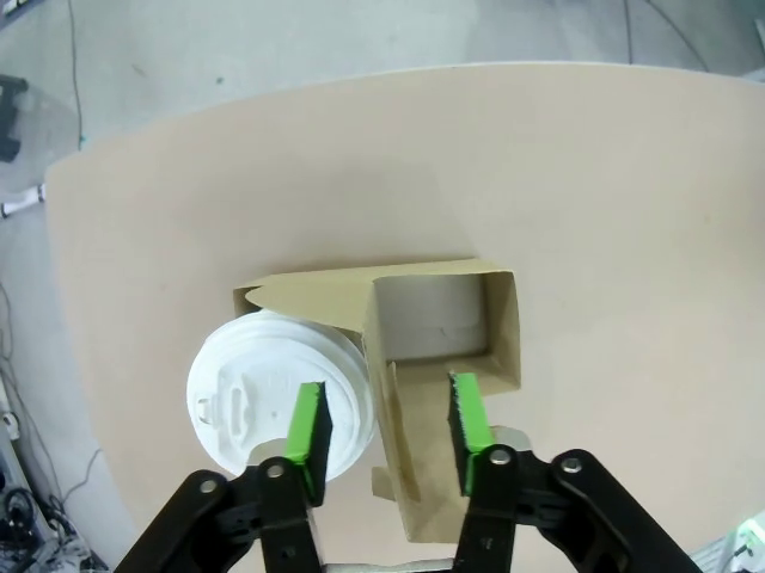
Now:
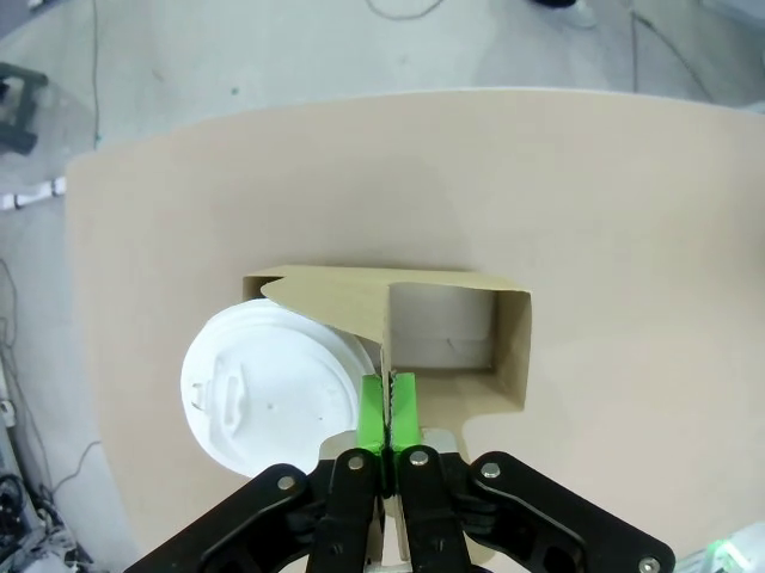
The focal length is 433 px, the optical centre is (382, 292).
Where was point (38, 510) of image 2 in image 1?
[50, 521]
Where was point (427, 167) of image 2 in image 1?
[436, 149]
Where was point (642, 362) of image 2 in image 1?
[667, 344]
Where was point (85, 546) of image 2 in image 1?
[99, 553]
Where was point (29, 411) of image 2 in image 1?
[32, 421]
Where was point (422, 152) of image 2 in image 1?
[430, 132]
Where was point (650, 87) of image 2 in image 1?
[645, 57]
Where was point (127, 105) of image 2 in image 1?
[110, 103]
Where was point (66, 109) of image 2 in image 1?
[48, 112]
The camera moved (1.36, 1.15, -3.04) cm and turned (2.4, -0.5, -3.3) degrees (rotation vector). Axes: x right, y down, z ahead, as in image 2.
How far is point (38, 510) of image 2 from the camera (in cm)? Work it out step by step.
Match in image 1: (50, 521)
Lens distortion: too large to triangulate
Depth by eye ≈ 130.2 cm
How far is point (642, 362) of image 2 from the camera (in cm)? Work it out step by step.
Match in image 1: (667, 344)
Lens distortion: too large to triangulate
Depth by eye ≈ 39.9 cm
